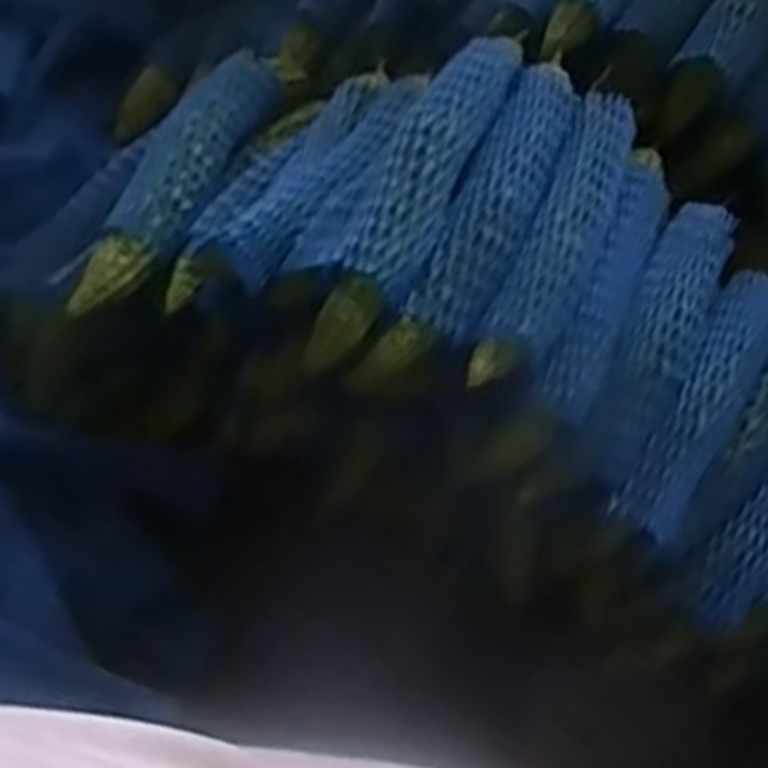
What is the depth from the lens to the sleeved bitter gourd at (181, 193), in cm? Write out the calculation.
Edge pixels: (260, 56), (74, 316)
True span across the line of sight ≈ 26.0 cm
Span in the image = √((260 − 74)² + (316 − 56)²) = 320 px
Focal length ≈ 1090 px
Depth = focal length × true span / span in the image = 1090 × 26.0 / 320 = 88.6 cm
